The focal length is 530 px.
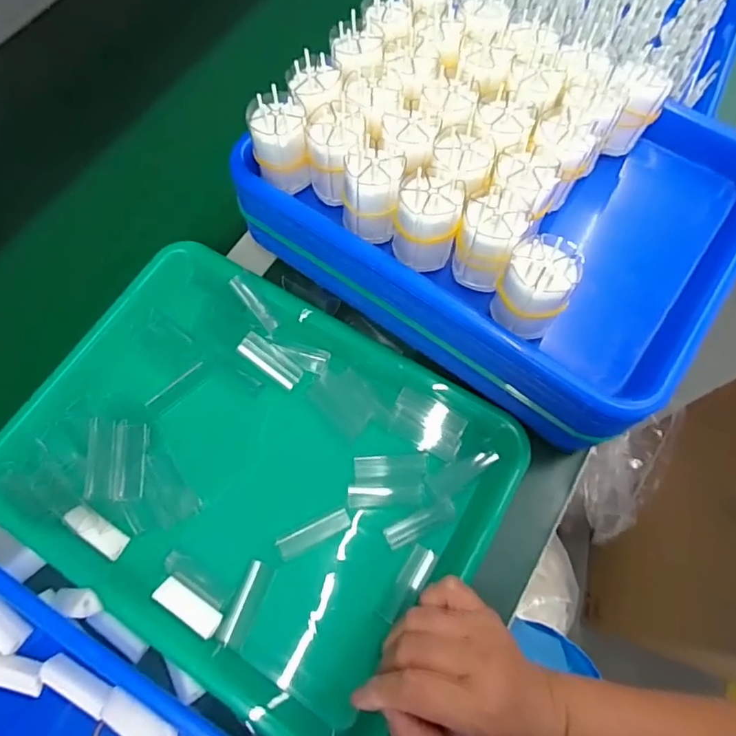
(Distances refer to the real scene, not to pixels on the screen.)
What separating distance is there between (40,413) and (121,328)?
8.6 centimetres

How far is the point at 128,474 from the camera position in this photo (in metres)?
0.374

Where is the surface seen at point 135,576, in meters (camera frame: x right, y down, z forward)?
(-0.158, 0.140, 0.357)

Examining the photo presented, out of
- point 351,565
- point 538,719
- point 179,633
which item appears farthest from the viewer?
point 351,565

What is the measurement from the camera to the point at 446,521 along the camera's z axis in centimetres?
38.9

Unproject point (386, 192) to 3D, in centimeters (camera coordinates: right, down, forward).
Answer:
(1.0, -11.0, 32.9)

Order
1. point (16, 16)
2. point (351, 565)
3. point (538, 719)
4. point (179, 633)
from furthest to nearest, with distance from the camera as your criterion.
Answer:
point (16, 16), point (351, 565), point (179, 633), point (538, 719)

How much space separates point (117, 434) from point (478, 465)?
0.866 ft

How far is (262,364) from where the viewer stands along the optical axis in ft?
1.335

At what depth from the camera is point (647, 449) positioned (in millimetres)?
826

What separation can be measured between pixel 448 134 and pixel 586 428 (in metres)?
0.206

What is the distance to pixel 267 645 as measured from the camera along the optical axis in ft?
1.169

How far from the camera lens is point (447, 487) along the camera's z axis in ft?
1.293

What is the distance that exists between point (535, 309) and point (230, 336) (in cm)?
23.6

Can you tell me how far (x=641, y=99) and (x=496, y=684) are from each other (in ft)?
1.239

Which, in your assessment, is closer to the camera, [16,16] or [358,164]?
[358,164]

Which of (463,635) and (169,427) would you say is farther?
(169,427)

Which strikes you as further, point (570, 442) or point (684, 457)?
point (684, 457)

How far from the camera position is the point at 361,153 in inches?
13.01

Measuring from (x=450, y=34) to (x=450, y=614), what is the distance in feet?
1.275

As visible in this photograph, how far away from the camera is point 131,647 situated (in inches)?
13.62

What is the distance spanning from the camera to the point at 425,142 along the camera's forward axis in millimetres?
336

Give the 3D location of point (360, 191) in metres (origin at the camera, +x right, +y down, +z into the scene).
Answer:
(-0.007, -0.112, 0.332)
